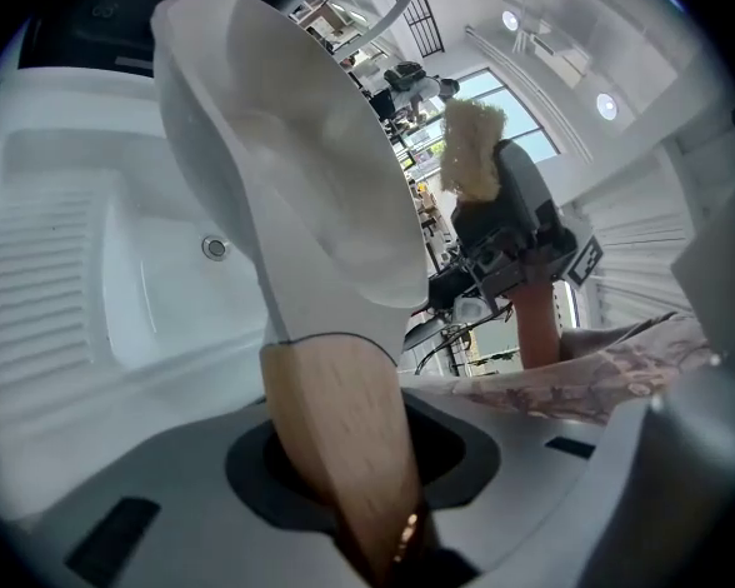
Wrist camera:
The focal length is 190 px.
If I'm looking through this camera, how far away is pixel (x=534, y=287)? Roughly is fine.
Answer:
approx. 18 centimeters
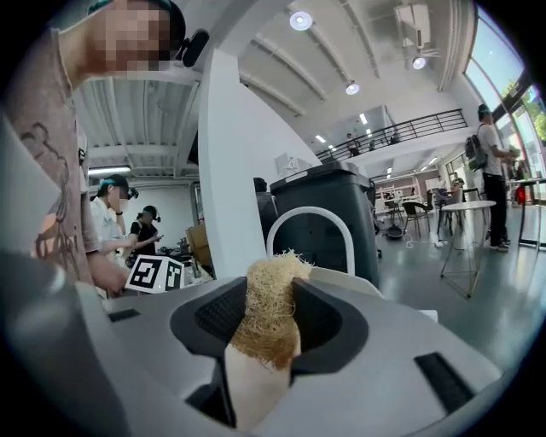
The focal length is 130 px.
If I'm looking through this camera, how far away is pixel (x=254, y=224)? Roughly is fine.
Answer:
approx. 67 centimeters
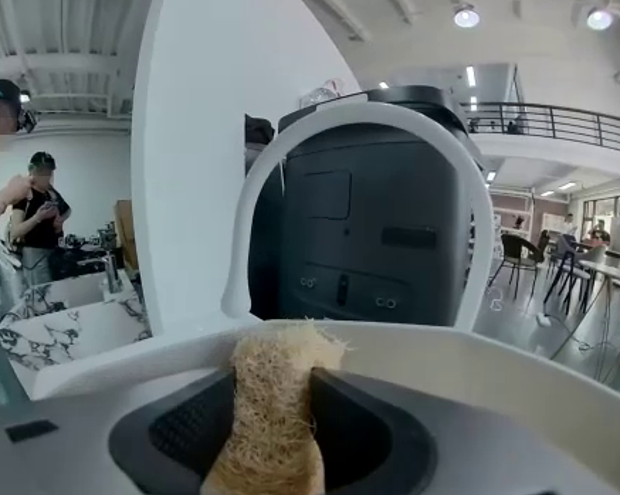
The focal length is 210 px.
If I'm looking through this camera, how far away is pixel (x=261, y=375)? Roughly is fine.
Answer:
approx. 9 centimeters
